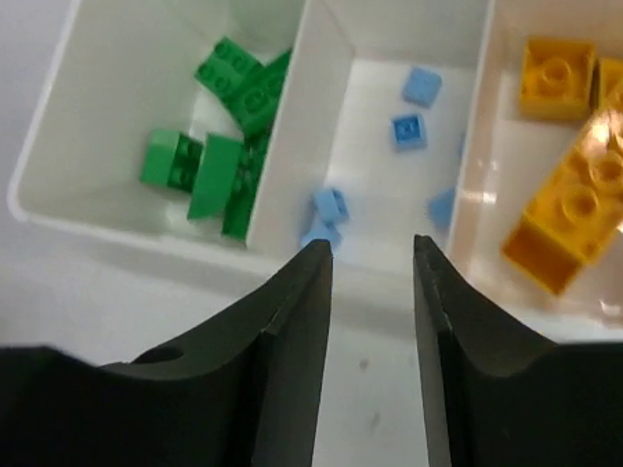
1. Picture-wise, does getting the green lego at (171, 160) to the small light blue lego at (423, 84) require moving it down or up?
up
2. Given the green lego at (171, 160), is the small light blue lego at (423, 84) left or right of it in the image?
right
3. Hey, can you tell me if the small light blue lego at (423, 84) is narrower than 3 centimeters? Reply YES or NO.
YES
